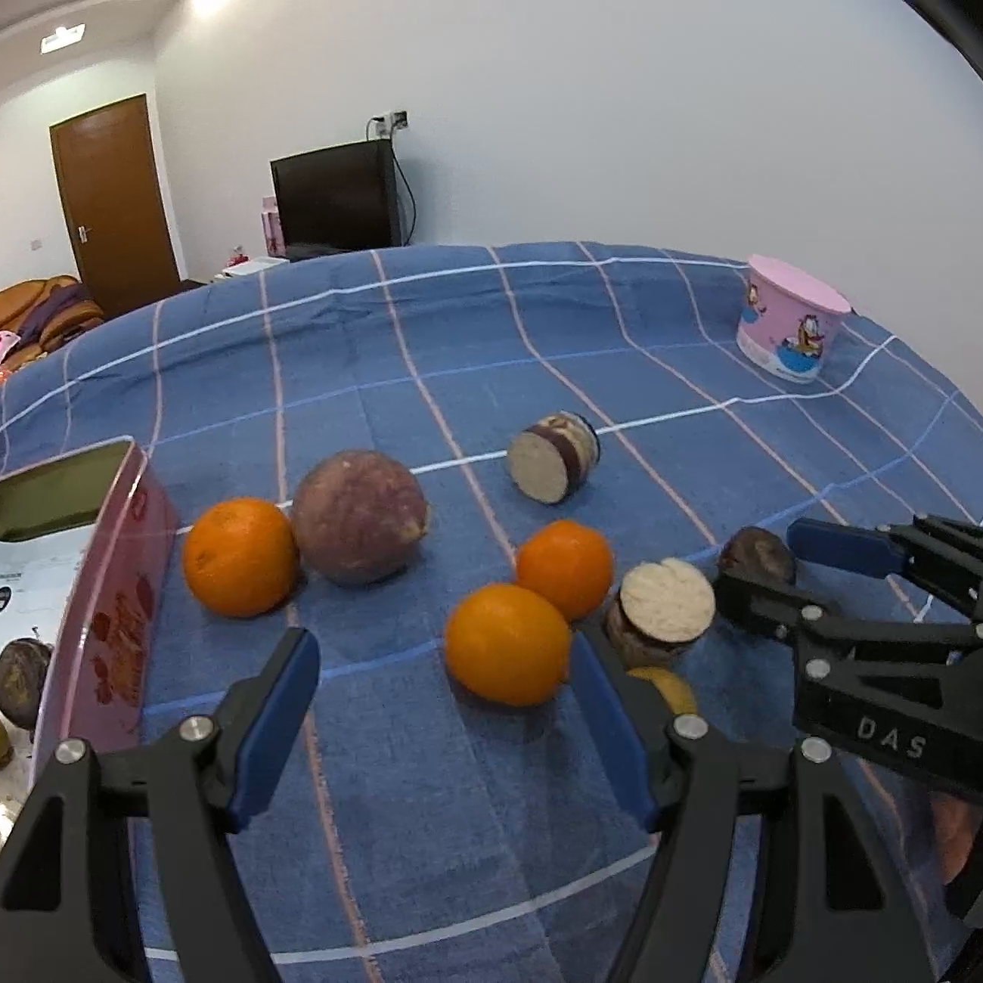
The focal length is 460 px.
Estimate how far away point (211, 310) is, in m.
0.284
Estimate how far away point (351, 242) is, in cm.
145.6
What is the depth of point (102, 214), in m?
2.359
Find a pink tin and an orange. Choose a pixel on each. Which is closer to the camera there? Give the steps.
Pink tin: pixel (793, 315), depth ≈ 25.6 cm
Orange: pixel (507, 643), depth ≈ 12.3 cm
Comparison: 12.3 < 25.6
Answer: orange
